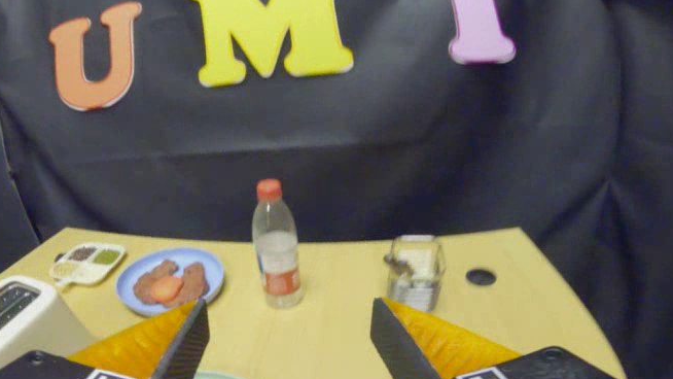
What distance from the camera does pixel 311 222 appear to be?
2.673ft

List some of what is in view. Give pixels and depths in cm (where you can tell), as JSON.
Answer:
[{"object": "wooden table", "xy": [334, 360], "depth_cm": 38.7}, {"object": "glass jar", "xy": [415, 273]}, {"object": "plastic bottle", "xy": [276, 247], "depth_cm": 44.7}, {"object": "white toaster", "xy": [0, 321]}, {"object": "small divided dish", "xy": [87, 263], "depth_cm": 54.8}, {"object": "blue plate", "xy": [179, 260], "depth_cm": 59.4}]

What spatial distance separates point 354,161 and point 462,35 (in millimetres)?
418

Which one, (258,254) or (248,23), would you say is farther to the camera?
(248,23)

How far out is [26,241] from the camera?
0.733m

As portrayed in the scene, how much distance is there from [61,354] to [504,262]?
705 mm

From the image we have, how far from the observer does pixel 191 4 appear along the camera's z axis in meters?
0.612

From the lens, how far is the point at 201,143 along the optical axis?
0.741 metres

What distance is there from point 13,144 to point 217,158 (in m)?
0.730

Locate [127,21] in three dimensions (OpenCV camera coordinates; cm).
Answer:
(-52.5, -48.9, 61.4)

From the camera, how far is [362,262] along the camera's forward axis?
0.620 meters

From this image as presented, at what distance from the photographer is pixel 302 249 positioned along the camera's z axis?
0.667m

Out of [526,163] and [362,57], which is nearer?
[362,57]

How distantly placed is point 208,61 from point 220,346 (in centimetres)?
67.7

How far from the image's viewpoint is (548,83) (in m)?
0.656

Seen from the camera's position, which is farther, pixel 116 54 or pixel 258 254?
pixel 116 54

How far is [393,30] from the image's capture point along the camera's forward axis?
0.640 metres

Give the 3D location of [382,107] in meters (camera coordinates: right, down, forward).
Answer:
(0.104, -0.203, 0.706)
